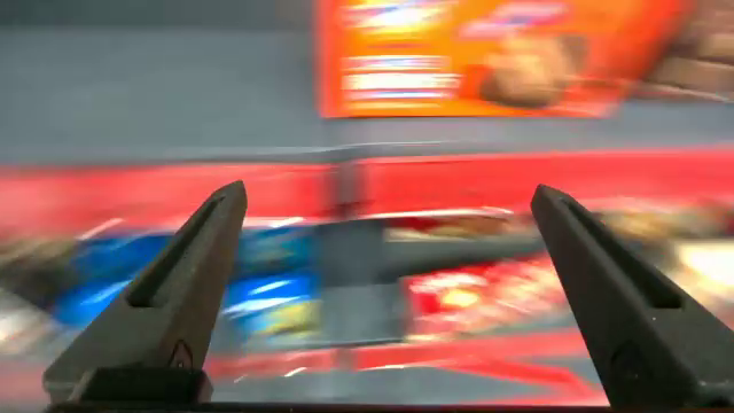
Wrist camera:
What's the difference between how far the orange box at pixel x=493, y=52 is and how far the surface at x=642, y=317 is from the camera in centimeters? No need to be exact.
about 14 centimeters
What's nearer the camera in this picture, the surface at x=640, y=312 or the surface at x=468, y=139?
the surface at x=640, y=312
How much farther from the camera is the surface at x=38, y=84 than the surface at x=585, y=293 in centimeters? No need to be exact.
about 16 centimeters
